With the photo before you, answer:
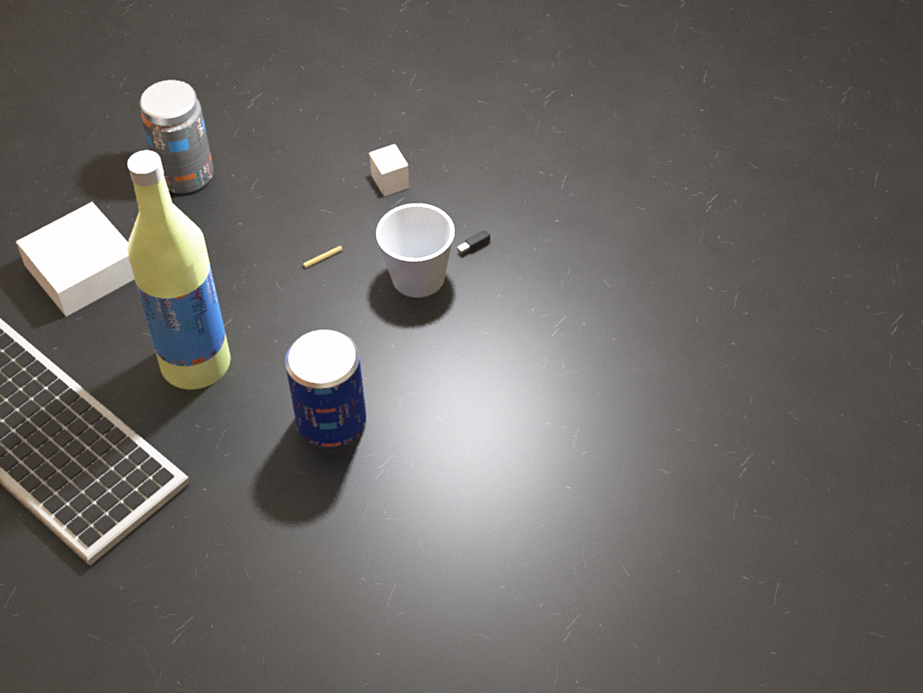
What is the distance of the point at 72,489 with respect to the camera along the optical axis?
1530 mm

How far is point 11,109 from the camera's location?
6.265 ft

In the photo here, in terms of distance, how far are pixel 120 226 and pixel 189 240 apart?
0.325m

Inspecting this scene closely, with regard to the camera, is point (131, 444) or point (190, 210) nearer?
point (131, 444)

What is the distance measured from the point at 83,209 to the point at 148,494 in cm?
39.2

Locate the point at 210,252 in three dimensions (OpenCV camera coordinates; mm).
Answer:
(-290, -108, 1750)

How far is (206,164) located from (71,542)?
20.16 inches

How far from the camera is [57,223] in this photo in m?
1.726

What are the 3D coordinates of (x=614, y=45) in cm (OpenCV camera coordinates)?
(19.8, -38.8, 196.0)

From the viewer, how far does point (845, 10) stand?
199.4cm

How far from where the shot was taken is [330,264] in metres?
1.735

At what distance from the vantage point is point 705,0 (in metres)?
2.013

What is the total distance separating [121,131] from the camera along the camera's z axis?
6.168ft

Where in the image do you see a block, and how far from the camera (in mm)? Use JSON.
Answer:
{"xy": [389, 170], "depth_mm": 1771}

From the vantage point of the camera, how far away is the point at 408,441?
157.9 cm

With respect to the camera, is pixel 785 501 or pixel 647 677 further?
pixel 785 501

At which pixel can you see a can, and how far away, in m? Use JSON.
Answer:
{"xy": [326, 388], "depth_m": 1.492}

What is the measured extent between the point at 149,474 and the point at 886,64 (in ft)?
3.466

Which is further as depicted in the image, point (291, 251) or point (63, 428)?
point (291, 251)
